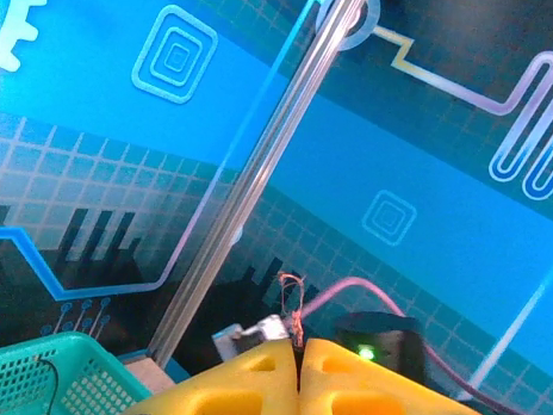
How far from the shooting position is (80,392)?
27.09 inches

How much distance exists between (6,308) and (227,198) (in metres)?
0.399

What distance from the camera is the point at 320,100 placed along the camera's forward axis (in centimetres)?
83.3

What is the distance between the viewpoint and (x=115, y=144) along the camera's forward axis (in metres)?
0.623

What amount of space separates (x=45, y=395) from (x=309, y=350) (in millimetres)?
731

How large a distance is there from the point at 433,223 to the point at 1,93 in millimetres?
604

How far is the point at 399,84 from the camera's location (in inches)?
30.04

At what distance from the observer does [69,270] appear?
68.1cm

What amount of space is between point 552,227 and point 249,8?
537mm

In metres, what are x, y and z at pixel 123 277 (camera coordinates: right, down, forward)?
(-0.255, 0.116, 0.782)

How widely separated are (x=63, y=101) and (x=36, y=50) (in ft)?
0.224

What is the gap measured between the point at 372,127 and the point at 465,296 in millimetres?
312

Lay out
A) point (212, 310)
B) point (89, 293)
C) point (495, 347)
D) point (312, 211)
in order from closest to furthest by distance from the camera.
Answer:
point (495, 347) → point (89, 293) → point (312, 211) → point (212, 310)

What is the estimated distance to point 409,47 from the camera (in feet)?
2.484

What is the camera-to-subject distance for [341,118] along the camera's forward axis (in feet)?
2.665

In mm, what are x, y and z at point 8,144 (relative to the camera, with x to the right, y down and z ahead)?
(-293, -69, 513)

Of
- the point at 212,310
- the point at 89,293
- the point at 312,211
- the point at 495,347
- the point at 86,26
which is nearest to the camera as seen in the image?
the point at 86,26

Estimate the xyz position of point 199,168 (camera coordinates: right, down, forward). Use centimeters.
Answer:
(-12.8, -6.5, 78.0)

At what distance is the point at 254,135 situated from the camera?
33.11 inches

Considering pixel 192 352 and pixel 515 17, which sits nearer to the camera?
pixel 515 17

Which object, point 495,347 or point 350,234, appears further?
point 350,234

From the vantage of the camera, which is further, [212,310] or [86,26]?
[212,310]

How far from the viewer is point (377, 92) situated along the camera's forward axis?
0.781 meters
